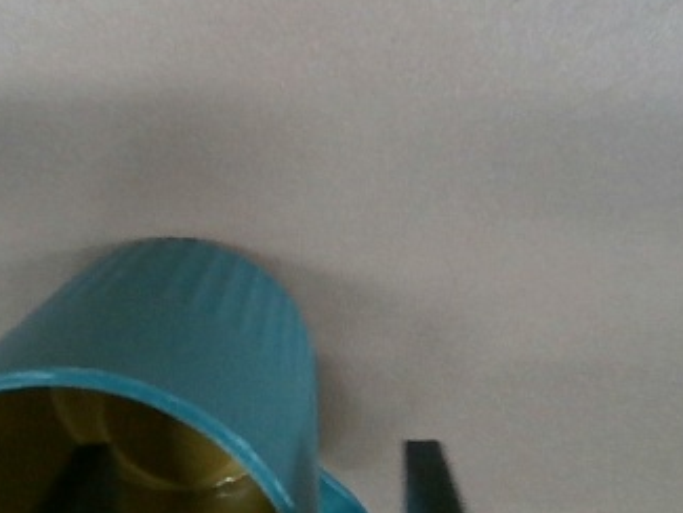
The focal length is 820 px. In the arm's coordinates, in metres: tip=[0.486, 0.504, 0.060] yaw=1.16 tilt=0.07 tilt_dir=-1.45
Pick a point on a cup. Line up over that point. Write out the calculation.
Cup: at (183, 347)
Spot straight below the gripper: (287, 355)
Offset right in the image ~ -0.013 m
Offset up in the image ~ 0.029 m
Image right, in the arm's axes = (cos(yaw), sin(yaw)) = (cos(1.16), sin(1.16)) = (0.399, 0.917)
Image up, in the arm's axes = (-sin(yaw), cos(yaw)) = (-0.917, 0.399)
Move = offset right * image right + offset up * image up = -0.013 * (0.399, 0.917) + 0.029 * (-0.917, 0.399) = (-0.032, 0.000) m
Goal = tip + move = (0.486, 0.504) + (-0.032, 0.000) = (0.454, 0.504) m
Distance to move = sqrt((-0.032)**2 + 0.000**2) = 0.032 m
Lined up to begin with (within 0.02 m)? 0.032 >= 0.02, so no
